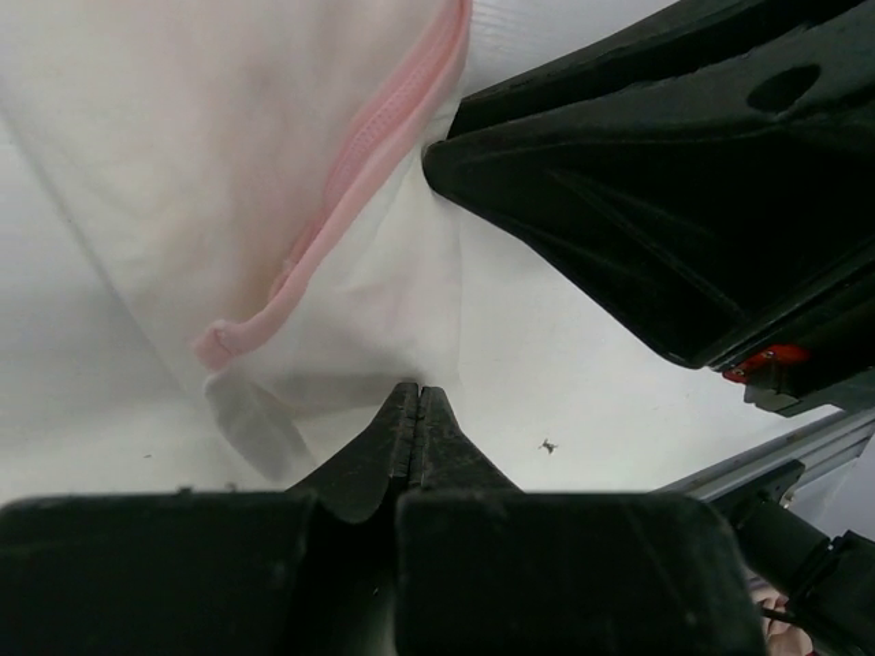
**Question:** How far off is the pink hem from the hand's fingertips in cm?
**Answer:** 7.2 cm

